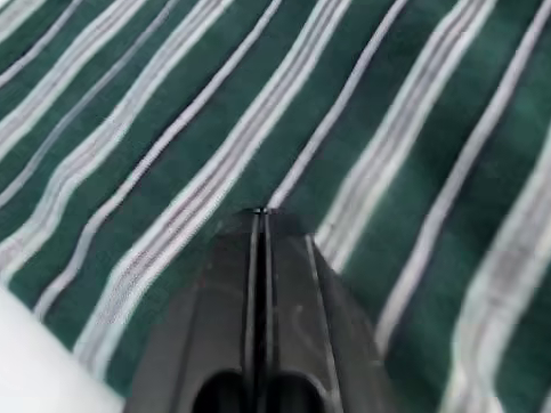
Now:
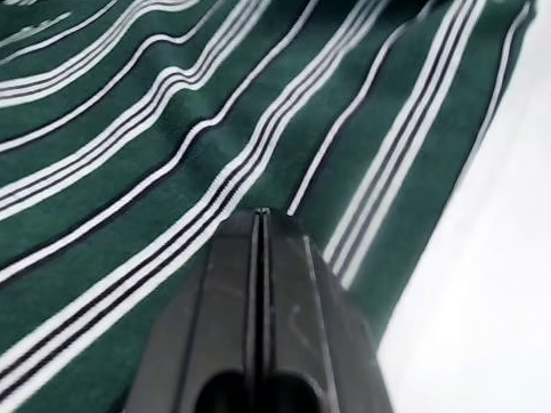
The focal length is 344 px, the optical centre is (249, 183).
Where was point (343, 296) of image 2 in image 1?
on the gripper
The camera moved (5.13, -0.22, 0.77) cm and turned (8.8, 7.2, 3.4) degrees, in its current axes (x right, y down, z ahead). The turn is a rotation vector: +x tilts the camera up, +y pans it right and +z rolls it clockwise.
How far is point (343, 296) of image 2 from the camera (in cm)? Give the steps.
In image 1: it moves with the camera, so can't triangulate
Depth ~ 6.4 cm
